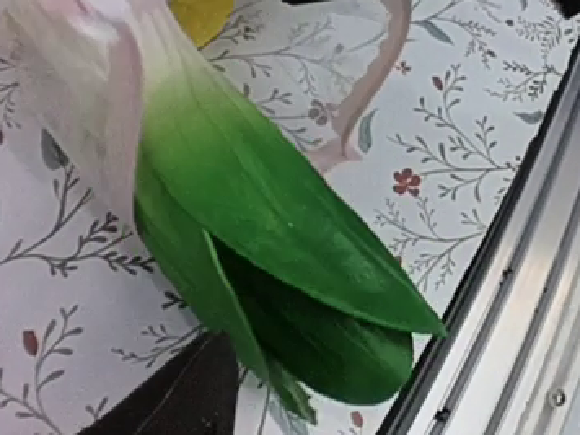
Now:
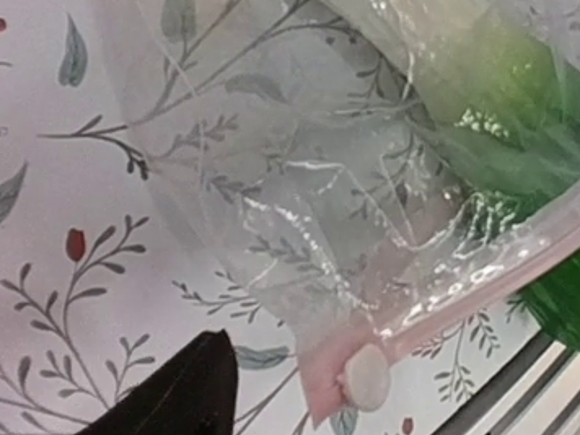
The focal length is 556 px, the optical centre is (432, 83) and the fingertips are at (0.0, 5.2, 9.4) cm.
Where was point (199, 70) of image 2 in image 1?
[81, 184]
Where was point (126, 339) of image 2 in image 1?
[90, 406]
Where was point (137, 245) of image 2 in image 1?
[76, 328]
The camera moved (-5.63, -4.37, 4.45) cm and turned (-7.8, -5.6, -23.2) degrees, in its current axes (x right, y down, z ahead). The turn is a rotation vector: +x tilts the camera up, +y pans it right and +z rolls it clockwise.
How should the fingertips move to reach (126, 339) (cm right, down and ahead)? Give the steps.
Same point in image 1: (90, 406)
Lens distortion: large, but it mostly cancels out here
Corrected for the turn = (90, 406) rotated by (7.8, 5.6, 23.2) degrees = (101, 168)
Shift in y = 168 - 339 = -171 px
Pixels from centre = 168 - 83 = 85 px
Depth = (focal length * move down - pixels from centre * move ahead) / shift = (556 * (-4.37) - 85 * 4.45) / (-171) = (-2429.72 - 378.25) / (-171) = -2807.97 / (-171) = 16.4 cm
Right of the camera ~ -11.0 cm
Down from the camera ~ 9.2 cm
From the fingertips = (right, down, depth) - fingertips = (-11.0, 9.2, 16.4) - (0.0, 5.2, 9.4) = (-11.0, 4.0, 7.0) cm
Between the fingers? no
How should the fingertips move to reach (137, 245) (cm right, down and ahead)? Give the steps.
Same point in image 1: (76, 328)
Lens distortion: large, but it mostly cancels out here
Corrected for the turn = (76, 328) rotated by (7.8, 5.6, 23.2) degrees = (111, 100)
Shift in y = 100 - 245 = -145 px
Pixels from centre = 100 - 83 = 17 px
Depth = (focal length * move down - pixels from centre * move ahead) / shift = (556 * (-4.37) - 17 * 4.45) / (-145) = (-2429.72 - 75.65) / (-145) = -2505.37 / (-145) = 17.3 cm
Right of the camera ~ -10.5 cm
Down from the camera ~ 5.7 cm
From the fingertips = (right, down, depth) - fingertips = (-10.5, 5.7, 17.3) - (0.0, 5.2, 9.4) = (-10.5, 0.5, 7.9) cm
Between the fingers? no
